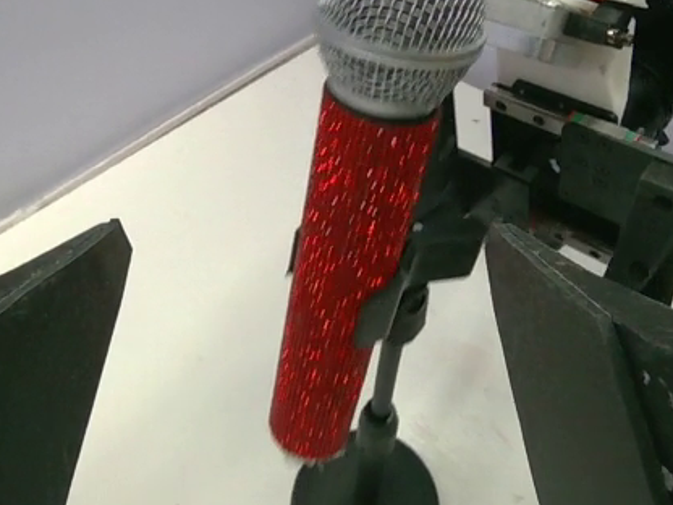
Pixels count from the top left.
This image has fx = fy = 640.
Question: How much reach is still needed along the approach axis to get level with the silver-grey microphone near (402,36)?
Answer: Along where the gripper points, the separation between its tips and the silver-grey microphone near (402,36) is 5.5 centimetres.

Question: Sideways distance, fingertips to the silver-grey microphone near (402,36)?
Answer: The sideways correction needed to align the end effector with the silver-grey microphone near (402,36) is 2.5 centimetres to the right.

